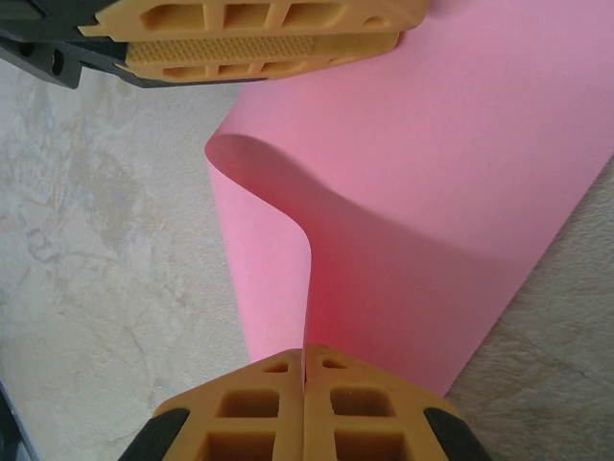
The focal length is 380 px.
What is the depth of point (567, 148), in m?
0.074
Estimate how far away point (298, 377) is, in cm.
7.5
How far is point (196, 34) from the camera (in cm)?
6.4
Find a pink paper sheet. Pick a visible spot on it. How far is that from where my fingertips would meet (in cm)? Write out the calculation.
Where the fingertips would meet: pixel (307, 364), depth ≈ 9.4 cm
Pink paper sheet: pixel (395, 187), depth ≈ 9.6 cm
Forward = object depth - fingertip depth = 9.6 - 9.4 = 0.2 cm
Right of the fingertips ≈ 2.2 cm
Down from the fingertips ≈ -4.4 cm
Total distance = √(forward² + right² + down²) = √(0.2² + 2.2² + (-4.4)²) = 4.9 cm
